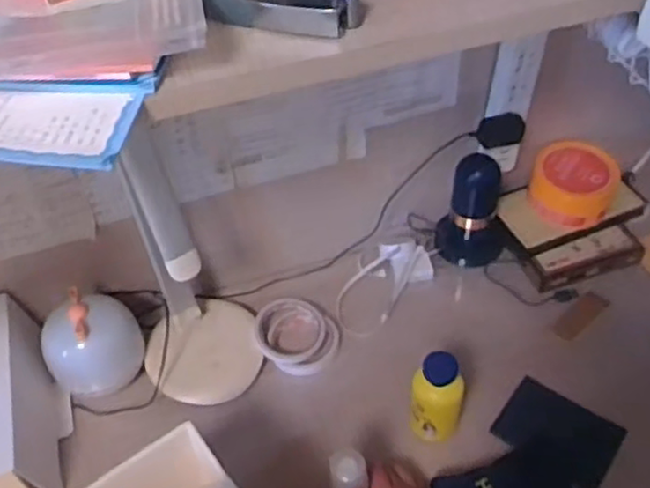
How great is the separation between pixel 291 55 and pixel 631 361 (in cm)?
61.3

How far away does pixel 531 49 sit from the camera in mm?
794

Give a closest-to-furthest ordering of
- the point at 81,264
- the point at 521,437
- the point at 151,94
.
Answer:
the point at 151,94
the point at 521,437
the point at 81,264

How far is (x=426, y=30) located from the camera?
0.45 metres

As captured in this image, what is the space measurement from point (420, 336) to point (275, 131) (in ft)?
1.02

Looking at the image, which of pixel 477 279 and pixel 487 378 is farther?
pixel 477 279

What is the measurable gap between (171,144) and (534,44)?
1.405ft

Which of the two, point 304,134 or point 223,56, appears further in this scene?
point 304,134

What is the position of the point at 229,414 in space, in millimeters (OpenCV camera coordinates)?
(-117, 209, 844)

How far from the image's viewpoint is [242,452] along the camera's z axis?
2.711ft

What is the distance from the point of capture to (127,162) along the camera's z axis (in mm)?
666

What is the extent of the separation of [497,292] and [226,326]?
1.203ft

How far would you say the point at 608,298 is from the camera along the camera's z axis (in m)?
0.92

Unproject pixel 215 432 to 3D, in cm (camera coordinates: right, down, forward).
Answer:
(-13.3, 23.0, 83.7)

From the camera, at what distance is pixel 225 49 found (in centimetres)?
44.1

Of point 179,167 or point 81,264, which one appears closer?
point 179,167

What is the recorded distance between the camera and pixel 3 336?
31.44 inches

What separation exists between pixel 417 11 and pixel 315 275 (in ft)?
1.67

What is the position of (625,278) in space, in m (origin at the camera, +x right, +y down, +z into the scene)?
(0.403, 0.047, 0.922)

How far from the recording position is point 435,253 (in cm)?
95.5

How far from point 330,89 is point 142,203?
258 mm

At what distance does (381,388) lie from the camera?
0.84 metres

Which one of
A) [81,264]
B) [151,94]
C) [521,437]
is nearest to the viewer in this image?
[151,94]
